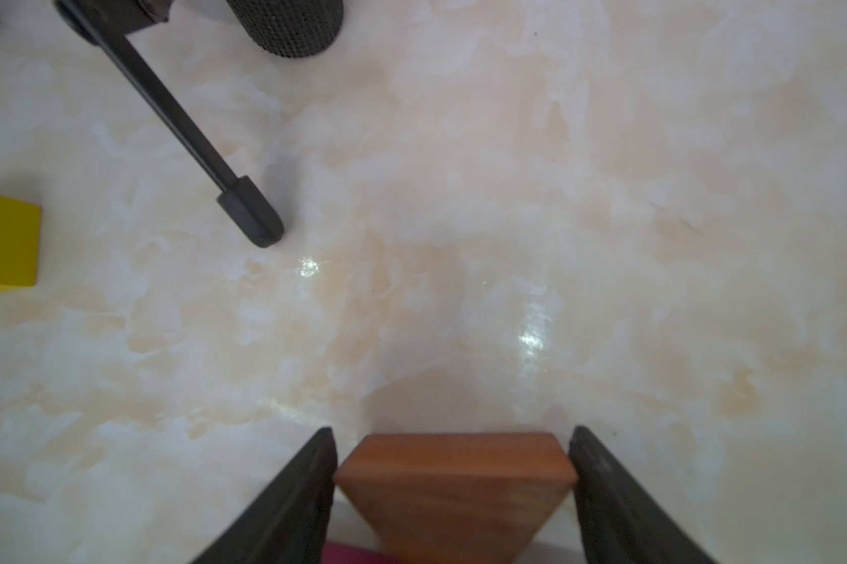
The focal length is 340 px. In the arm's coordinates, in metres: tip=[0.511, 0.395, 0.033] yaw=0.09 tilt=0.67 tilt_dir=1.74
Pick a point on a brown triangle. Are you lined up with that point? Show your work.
Brown triangle: pixel (456, 486)
Spot straight below the gripper: (454, 451)
Gap right in the image: about 0.002 m
Gap up in the image: about -0.004 m
Image right, in the arm's axes = (cos(yaw), sin(yaw)) = (cos(0.09), sin(0.09)) = (0.996, 0.090)
Image up, in the arm's axes = (-sin(yaw), cos(yaw)) = (-0.090, 0.996)
Move = gap right * image right + gap up * image up = 0.002 * (0.996, 0.090) + (-0.004) * (-0.090, 0.996) = (0.002, -0.004) m
Target = tip + move = (0.511, 0.395) + (0.002, -0.004) = (0.513, 0.391) m
Distance to move = sqrt(0.002^2 + (-0.004)^2) = 0.004 m
Lined up (within 0.02 m)? 0.004 < 0.02, so yes
